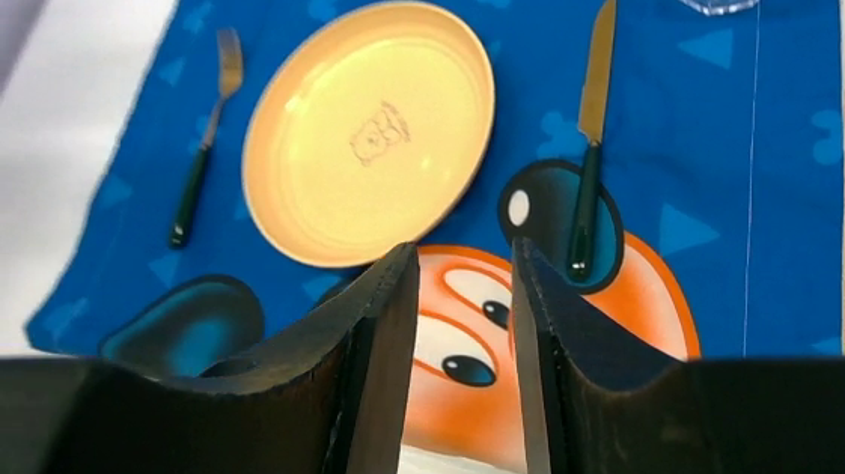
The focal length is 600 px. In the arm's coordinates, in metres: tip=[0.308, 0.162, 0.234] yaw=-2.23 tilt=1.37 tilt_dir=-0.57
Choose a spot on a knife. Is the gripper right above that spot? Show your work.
Knife: at (592, 128)
Going straight down, the gripper lands at: (618, 375)
Offset right in the image ≈ 0.001 m
Offset up in the image ≈ 0.145 m
Image right, in the arm's axes = (cos(yaw), sin(yaw)) = (cos(-2.23), sin(-2.23)) = (-0.612, -0.790)
Image up, in the arm's axes = (-sin(yaw), cos(yaw)) = (0.790, -0.612)
Move = offset right × image right + offset up × image up = 0.001 × (-0.612, -0.790) + 0.145 × (0.790, -0.612) = (0.114, -0.090) m
New position = tip + move = (0.308, 0.162) + (0.114, -0.090) = (0.422, 0.072) m
Length of the move = √(0.114² + (-0.090)²) = 0.145 m
Lined up (within 0.02 m)? 0.145 ≥ 0.02, so no
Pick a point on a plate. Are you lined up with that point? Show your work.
Plate: at (369, 128)
Going straight down, the gripper lands at: (618, 375)
Offset right in the image ≈ -0.156 m
Offset up in the image ≈ 0.179 m
Image right, in the arm's axes = (cos(yaw), sin(yaw)) = (cos(-2.23), sin(-2.23)) = (-0.612, -0.790)
Image up, in the arm's axes = (-sin(yaw), cos(yaw)) = (0.790, -0.612)
Move = offset right × image right + offset up × image up = -0.156 × (-0.612, -0.790) + 0.179 × (0.790, -0.612) = (0.237, 0.014) m
New position = tip + move = (0.308, 0.162) + (0.237, 0.014) = (0.545, 0.176) m
Length of the move = √(0.237² + 0.014²) = 0.237 m
Lined up (within 0.02 m)? 0.237 ≥ 0.02, so no
